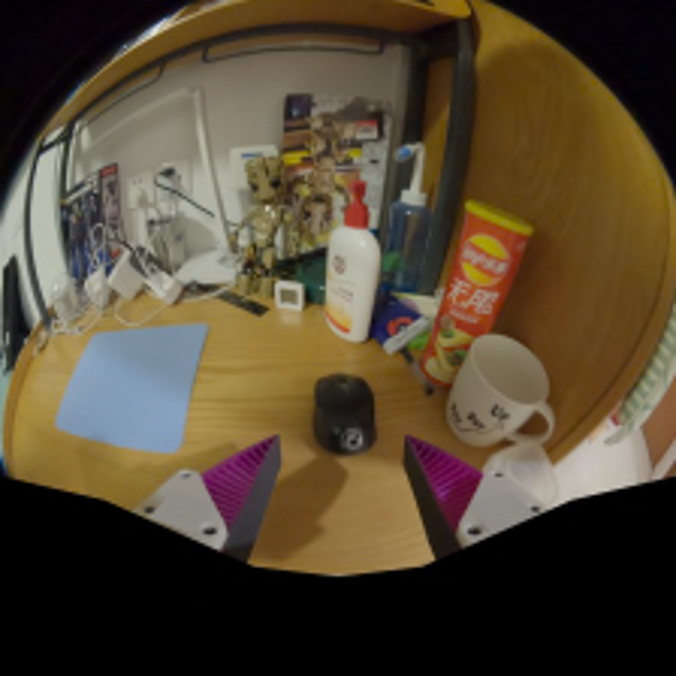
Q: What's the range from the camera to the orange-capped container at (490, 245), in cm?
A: 18.9 cm
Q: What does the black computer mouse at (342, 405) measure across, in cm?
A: 5.2 cm
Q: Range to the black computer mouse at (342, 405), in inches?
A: 9.3 in
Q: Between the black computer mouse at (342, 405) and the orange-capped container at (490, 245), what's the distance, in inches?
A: 7.7 in
